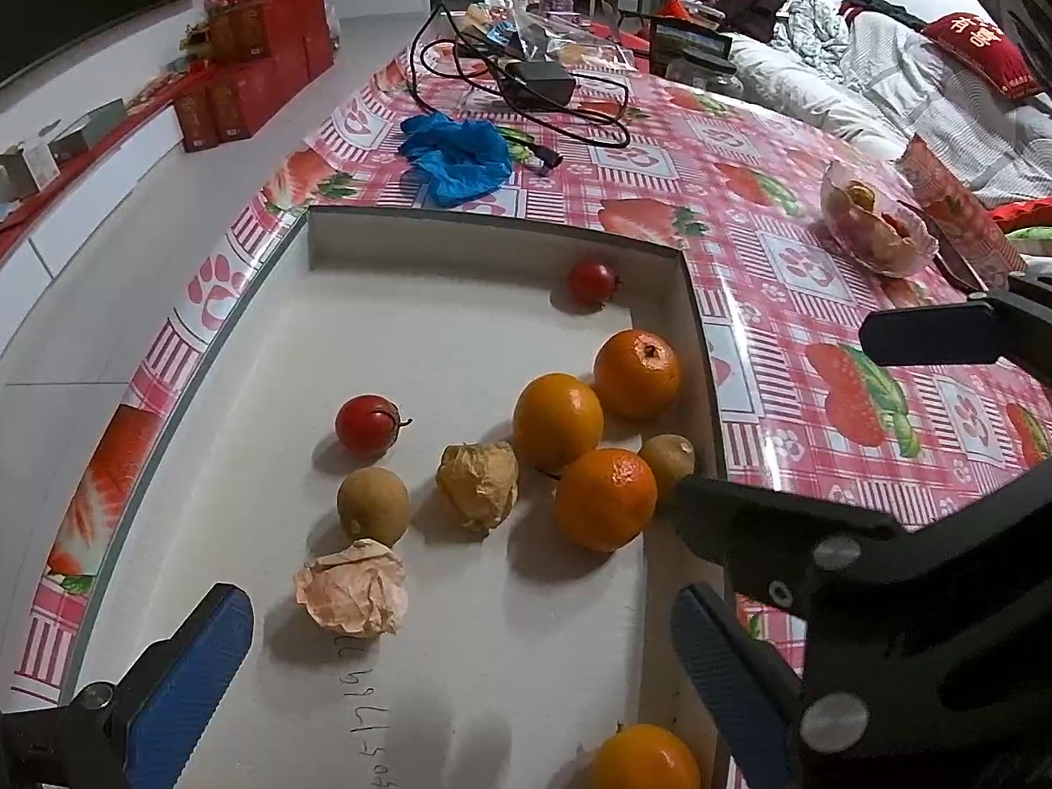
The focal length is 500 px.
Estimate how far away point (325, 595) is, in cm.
14.4
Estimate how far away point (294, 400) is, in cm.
21.7
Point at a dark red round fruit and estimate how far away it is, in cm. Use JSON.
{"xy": [592, 282], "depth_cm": 24.0}
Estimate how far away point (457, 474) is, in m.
0.17
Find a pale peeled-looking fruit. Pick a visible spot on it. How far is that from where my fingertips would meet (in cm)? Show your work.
Where the fingertips would meet: at (459, 576), depth ≈ 13.1 cm
Pale peeled-looking fruit: at (371, 498), depth ≈ 16.2 cm
Ahead = object depth - fingertip depth = 16.2 - 13.1 = 3.1 cm
Right of the fingertips ≈ -2.9 cm
Down from the fingertips ≈ -1.7 cm
Total distance = sqrt(ahead^2 + right^2 + down^2) = sqrt(3.1^2 + (-2.9)^2 + (-1.7)^2) = 4.6 cm
